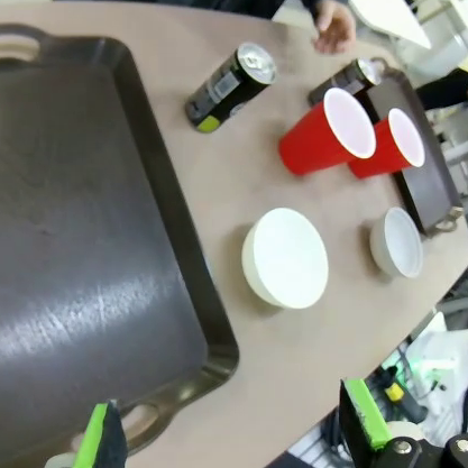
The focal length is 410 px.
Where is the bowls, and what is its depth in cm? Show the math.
Position in the image: (285, 257)
Opposite edges: (285, 208), (285, 308)
Size in the image = 308 - 208 = 100 px
Physical size ≈ 11.4 cm
Distance from the camera = focal length × physical size / size in the image = 410 × 11.4 / 100 = 46.7 cm
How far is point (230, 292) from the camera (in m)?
0.43
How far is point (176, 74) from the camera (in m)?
0.47
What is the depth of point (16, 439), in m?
0.28
